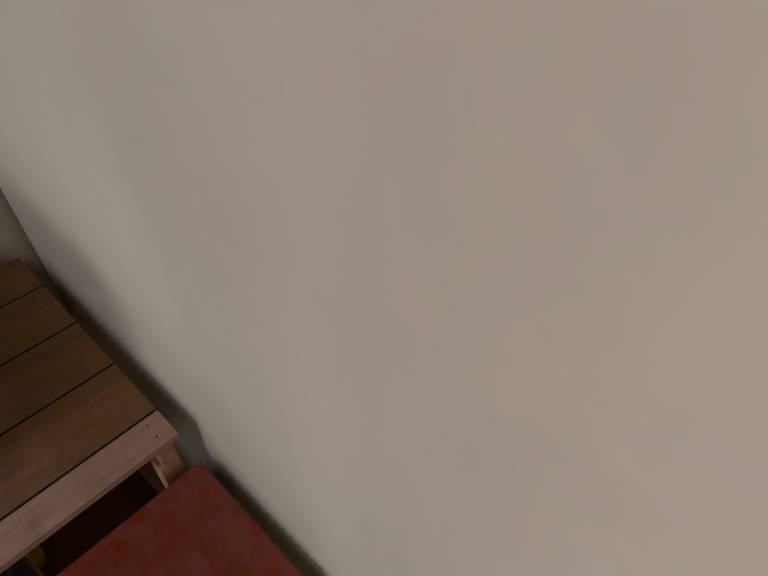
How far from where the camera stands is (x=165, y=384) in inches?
41.63

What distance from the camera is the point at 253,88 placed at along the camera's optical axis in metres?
0.33

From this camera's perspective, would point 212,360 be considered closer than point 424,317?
No

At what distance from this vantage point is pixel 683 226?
19.3 cm

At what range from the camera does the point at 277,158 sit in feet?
1.16

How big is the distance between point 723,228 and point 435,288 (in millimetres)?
152

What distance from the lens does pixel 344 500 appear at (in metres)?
0.65

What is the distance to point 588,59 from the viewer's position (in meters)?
0.18

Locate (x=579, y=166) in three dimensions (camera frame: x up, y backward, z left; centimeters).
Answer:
(4.5, -20.9, -7.2)

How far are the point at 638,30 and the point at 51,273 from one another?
56.63 inches

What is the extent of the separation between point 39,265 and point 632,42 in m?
1.46

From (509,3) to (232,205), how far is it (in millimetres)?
291

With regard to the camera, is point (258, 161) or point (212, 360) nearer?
point (258, 161)

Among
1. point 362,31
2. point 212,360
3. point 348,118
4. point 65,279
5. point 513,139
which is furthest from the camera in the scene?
point 65,279

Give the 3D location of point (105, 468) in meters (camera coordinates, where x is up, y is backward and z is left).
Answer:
(-0.297, -0.937, 0.458)

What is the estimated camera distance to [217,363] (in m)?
0.72

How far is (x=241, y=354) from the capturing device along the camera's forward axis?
62.4 centimetres

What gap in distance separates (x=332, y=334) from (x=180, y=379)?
59.2cm

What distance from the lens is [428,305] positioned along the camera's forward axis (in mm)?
324

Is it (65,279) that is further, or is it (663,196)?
(65,279)

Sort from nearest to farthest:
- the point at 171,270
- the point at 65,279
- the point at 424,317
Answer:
1. the point at 424,317
2. the point at 171,270
3. the point at 65,279

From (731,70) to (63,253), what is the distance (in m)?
1.15

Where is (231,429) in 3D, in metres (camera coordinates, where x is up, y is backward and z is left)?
(-0.215, -0.866, 0.232)
